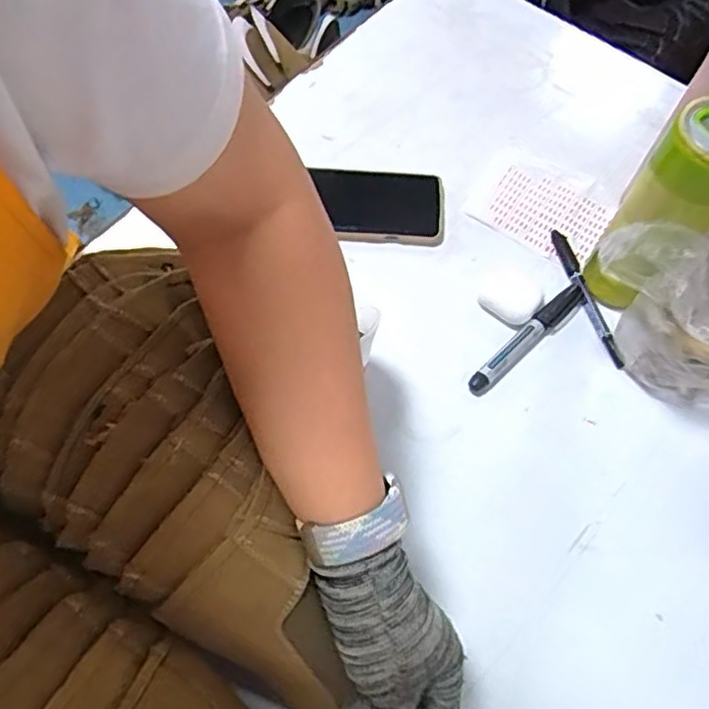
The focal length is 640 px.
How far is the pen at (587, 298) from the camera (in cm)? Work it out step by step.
Edges: (554, 230), (620, 370)
Actual size parallel to the image plane ≈ 13.9 cm
Size in the image = √((620 − 554)² + (370 − 230)²) = 155 px
Distance = focal length × actual size / size in the image = 640 × 13.9 / 155 = 57.4 cm
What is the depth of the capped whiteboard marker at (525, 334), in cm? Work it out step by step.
Edges: (469, 390), (580, 289)
Actual size parallel to the image plane ≈ 12.9 cm
Size in the image = √((580 − 469)² + (390 − 289)²) = 150 px
Distance = focal length × actual size / size in the image = 640 × 12.9 / 150 = 55.0 cm
